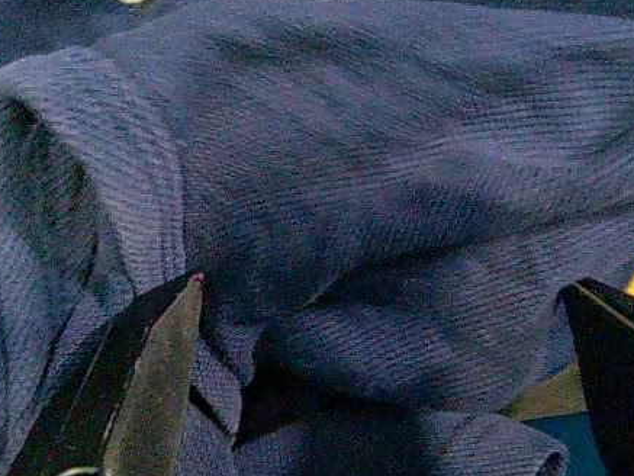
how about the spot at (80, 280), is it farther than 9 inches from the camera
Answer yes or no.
No.
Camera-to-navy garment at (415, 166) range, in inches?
4.2 inches.
